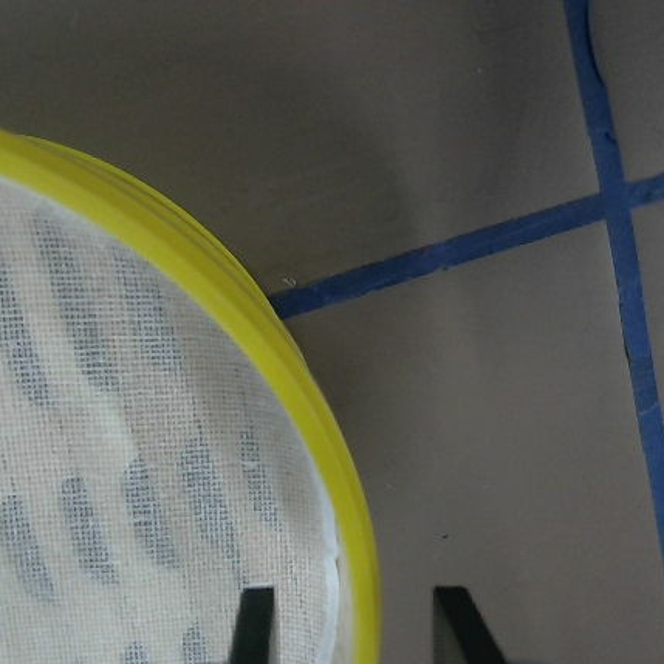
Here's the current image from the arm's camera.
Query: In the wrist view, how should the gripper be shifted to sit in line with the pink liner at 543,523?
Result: I can't find the pink liner in this picture.
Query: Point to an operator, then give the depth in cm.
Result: I can't answer that: there isn't an operator in the photo.
